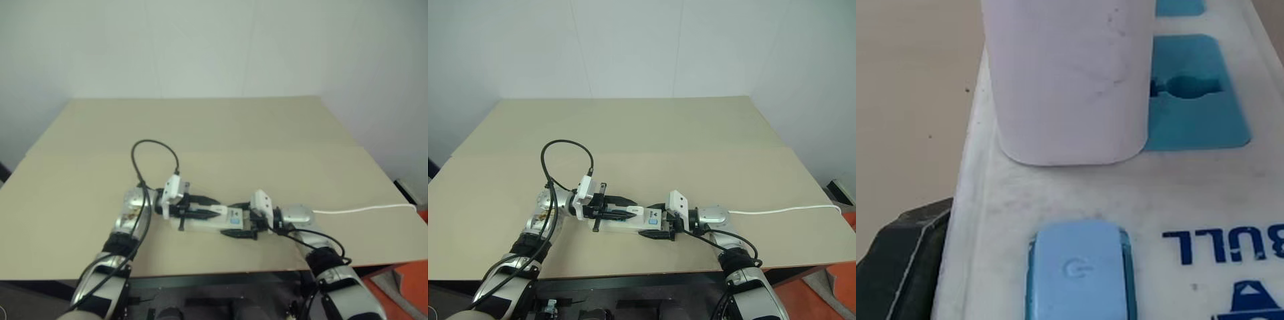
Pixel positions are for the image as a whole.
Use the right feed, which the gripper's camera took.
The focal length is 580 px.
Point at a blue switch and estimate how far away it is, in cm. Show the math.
Position in the image: (1081, 289)
Endpoints: (1031, 291), (1127, 291)
Size in the image = 1127 - 1031 = 96 px
Actual size: about 1.1 cm
Distance = focal length * actual size / size in the image = 580 * 1.1 / 96 = 6.6 cm
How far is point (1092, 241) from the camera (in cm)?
7.0
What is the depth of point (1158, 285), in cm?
6.9
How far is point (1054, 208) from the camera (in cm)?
7.7
